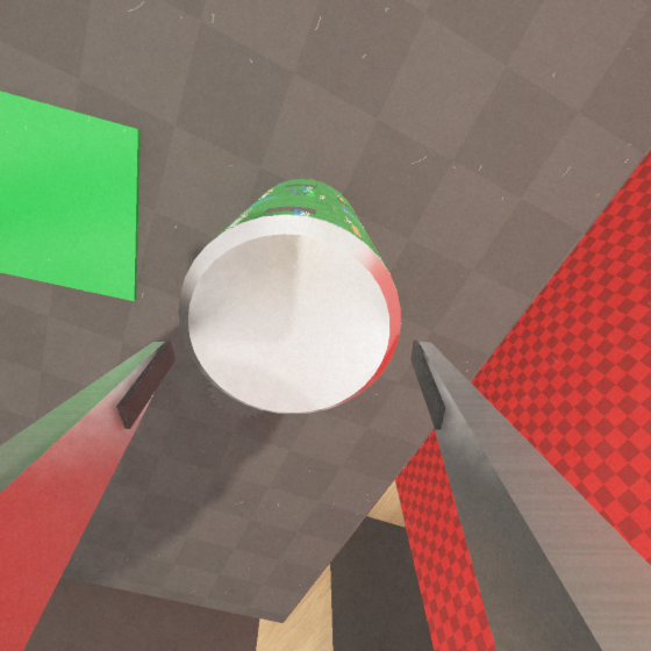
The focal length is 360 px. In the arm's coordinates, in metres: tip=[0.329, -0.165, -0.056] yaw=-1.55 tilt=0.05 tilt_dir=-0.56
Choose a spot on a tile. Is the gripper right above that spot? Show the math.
Tile: at (69, 198)
Where the gripper would land: (293, 338)
Gap right in the picture: about -0.130 m
Gap up in the picture: about 0.025 m
Picture right, in the arm's axes = (cos(yaw), sin(yaw)) = (cos(-1.55), sin(-1.55)) = (0.021, -1.000)
Picture up, in the arm's axes = (-sin(yaw), cos(yaw)) = (1.000, 0.021)
Move = gap right * picture right + gap up * picture up = -0.130 * (0.021, -1.000) + 0.025 * (1.000, 0.021) = (0.022, 0.131) m
New position = tip + move = (0.329, -0.165) + (0.022, 0.131) = (0.351, -0.034) m
Distance to move = sqrt(0.022^2 + 0.131^2) = 0.133 m
Lined up (within 0.02 m)? 0.133 >= 0.02, so no
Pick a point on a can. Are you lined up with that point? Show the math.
Can: at (291, 303)
Where the gripper would land: (293, 338)
Gap right in the picture: about 0.000 m
Gap up in the picture: about 0.011 m
Picture right, in the arm's axes = (cos(yaw), sin(yaw)) = (cos(-1.55), sin(-1.55)) = (0.021, -1.000)
Picture up, in the arm's axes = (-sin(yaw), cos(yaw)) = (1.000, 0.021)
Move = gap right * picture right + gap up * picture up = 0.000 * (0.021, -1.000) + 0.011 * (1.000, 0.021) = (0.011, 0.000) m
New position = tip + move = (0.329, -0.165) + (0.011, 0.000) = (0.340, -0.165) m
Distance to move = sqrt(0.011^2 + 0.000^2) = 0.011 m
Lined up (within 0.02 m)? 0.011 < 0.02, so yes
